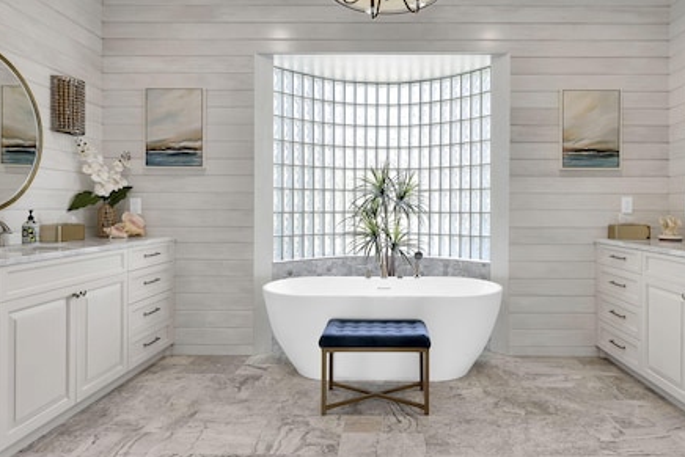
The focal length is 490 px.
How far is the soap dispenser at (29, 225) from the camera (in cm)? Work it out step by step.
Endpoints: (30, 209), (30, 244)
True size ≈ 20.9 cm
Size in the image = 244 − 209 = 35 px
Depth = focal length × true size / size in the image = 490 × 20.9 / 35 = 292.6 cm
